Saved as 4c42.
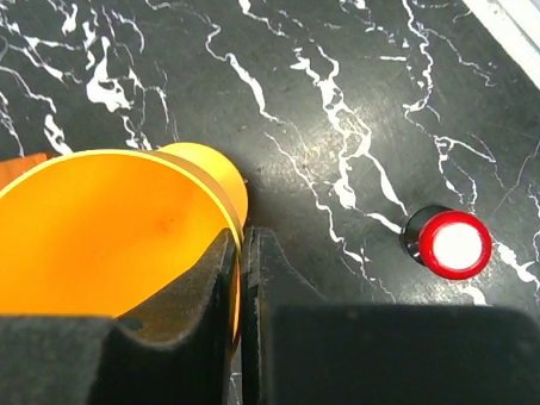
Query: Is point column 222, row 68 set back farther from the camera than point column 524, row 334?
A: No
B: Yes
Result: B
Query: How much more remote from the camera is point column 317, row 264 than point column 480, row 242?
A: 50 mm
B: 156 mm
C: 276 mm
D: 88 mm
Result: D
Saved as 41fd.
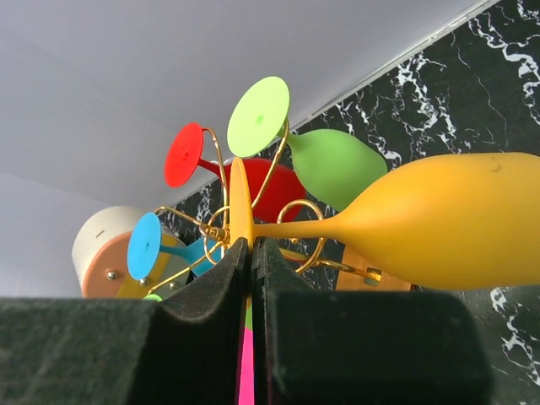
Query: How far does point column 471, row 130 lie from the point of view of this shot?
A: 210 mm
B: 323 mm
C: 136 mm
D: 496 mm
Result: D
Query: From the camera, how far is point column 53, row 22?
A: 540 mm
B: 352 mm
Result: A
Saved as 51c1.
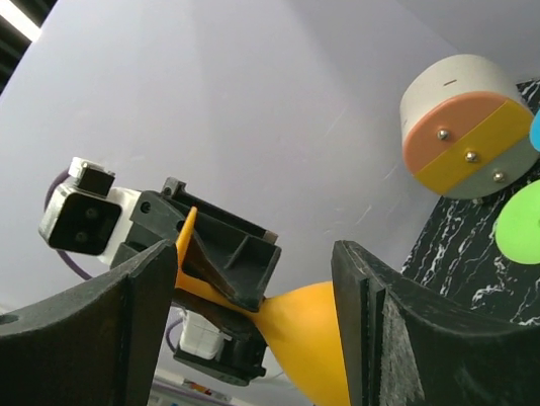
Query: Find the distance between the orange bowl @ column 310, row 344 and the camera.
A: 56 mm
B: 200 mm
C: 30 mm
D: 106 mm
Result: B
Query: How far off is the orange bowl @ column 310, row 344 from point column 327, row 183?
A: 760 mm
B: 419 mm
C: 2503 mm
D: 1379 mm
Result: A
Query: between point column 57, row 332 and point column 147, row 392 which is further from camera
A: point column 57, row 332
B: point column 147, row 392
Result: B
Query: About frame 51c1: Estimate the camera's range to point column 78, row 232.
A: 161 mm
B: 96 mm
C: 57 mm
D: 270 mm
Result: D
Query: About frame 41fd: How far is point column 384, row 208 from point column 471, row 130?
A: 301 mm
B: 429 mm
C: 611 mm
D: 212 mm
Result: B
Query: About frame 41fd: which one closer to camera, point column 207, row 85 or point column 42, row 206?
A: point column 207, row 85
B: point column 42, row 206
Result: A
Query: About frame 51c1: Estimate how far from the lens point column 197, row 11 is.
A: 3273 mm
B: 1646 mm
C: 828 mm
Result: C
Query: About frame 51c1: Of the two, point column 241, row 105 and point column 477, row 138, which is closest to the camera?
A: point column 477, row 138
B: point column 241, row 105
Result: A
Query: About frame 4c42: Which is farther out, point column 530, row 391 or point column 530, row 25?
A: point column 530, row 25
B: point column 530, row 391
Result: A
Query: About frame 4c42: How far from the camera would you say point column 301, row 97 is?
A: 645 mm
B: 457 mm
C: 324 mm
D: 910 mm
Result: C
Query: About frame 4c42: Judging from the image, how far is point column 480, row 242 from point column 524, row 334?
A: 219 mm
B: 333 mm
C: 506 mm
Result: A
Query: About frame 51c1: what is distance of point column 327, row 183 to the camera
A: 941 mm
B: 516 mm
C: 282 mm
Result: A
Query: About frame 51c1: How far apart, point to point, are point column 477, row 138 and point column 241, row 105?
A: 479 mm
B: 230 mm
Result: A
